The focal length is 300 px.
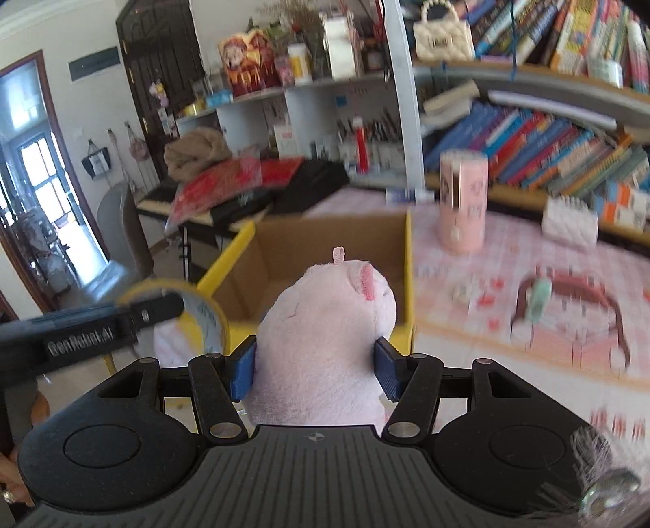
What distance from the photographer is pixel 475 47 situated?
0.42 meters

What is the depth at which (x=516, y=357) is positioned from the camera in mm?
293

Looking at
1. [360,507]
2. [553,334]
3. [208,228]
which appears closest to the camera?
[360,507]

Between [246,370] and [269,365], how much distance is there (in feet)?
0.03

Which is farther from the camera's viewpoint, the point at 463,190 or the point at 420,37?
the point at 420,37

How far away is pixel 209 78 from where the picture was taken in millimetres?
963

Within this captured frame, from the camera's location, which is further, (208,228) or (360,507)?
(208,228)

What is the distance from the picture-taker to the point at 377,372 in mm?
112

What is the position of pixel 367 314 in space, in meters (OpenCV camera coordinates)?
(0.022, 0.018, 0.122)

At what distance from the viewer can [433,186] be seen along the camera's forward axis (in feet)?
2.15

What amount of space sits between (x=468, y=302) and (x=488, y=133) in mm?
424

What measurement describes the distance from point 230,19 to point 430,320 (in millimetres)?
1412

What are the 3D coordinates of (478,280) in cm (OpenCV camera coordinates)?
(24.9, 1.6, 41.3)

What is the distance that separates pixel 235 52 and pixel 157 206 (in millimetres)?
640

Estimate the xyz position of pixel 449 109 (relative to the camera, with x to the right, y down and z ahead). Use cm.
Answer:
(29.4, -35.0, 54.6)

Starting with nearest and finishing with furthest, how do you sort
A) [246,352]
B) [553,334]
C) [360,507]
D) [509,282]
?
[360,507] < [246,352] < [553,334] < [509,282]

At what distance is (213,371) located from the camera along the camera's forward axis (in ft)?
0.27

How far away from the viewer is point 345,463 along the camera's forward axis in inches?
1.85

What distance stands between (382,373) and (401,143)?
824 millimetres

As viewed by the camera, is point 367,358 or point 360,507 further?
point 367,358

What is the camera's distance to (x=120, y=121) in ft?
6.13

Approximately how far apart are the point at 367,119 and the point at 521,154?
54.8 cm

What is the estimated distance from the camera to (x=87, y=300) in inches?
48.13
